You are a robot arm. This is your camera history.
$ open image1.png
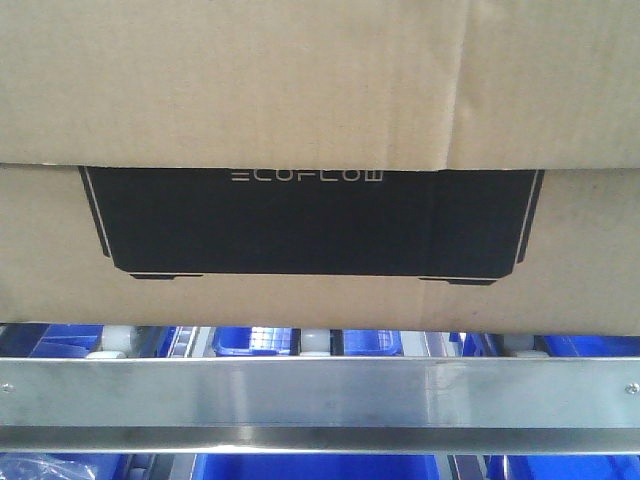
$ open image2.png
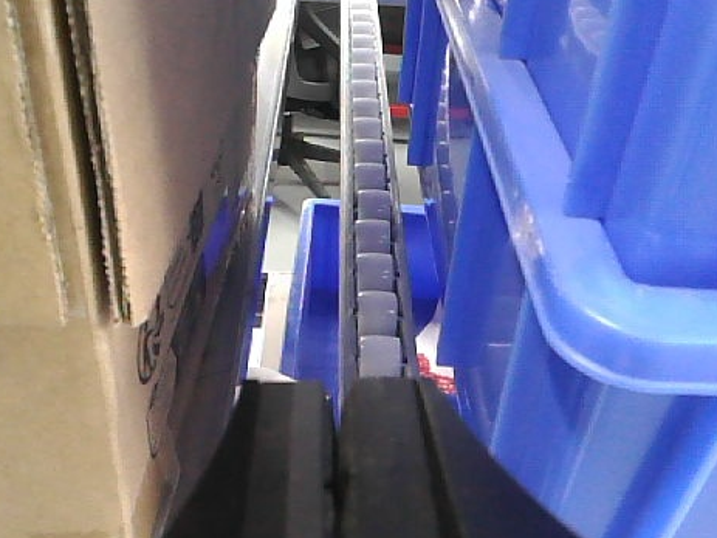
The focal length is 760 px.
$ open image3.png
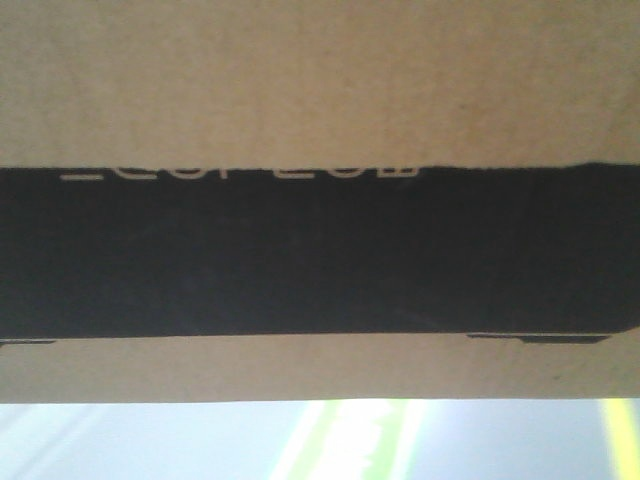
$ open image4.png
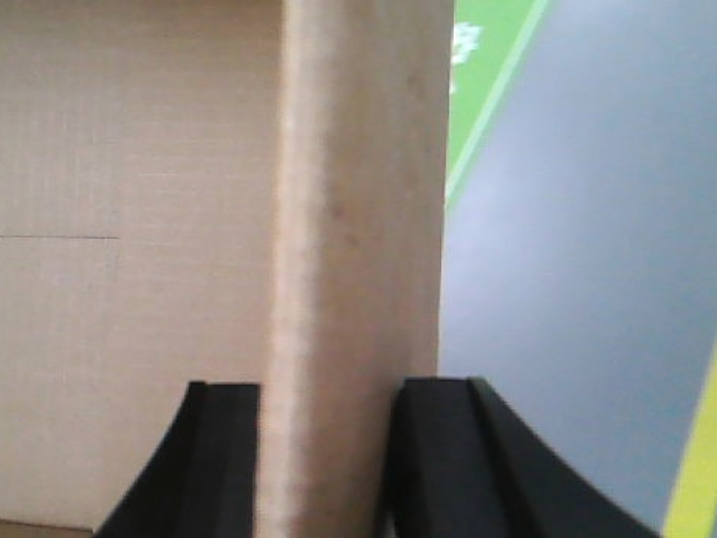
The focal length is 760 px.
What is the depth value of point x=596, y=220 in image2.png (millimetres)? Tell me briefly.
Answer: Somewhere near 190 mm.
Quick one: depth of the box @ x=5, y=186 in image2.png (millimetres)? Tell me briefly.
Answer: Around 152 mm.
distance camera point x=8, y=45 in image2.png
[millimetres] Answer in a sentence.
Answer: It's roughly 133 mm from the lens.
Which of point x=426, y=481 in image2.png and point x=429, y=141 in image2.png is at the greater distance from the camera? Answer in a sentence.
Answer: My answer is point x=429, y=141 in image2.png.
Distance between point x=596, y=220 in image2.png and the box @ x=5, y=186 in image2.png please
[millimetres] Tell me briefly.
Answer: roughly 135 mm
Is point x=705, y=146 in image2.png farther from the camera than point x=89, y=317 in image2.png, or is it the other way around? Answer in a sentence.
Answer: Point x=89, y=317 in image2.png is further.
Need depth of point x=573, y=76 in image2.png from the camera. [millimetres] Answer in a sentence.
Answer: That's 217 mm.
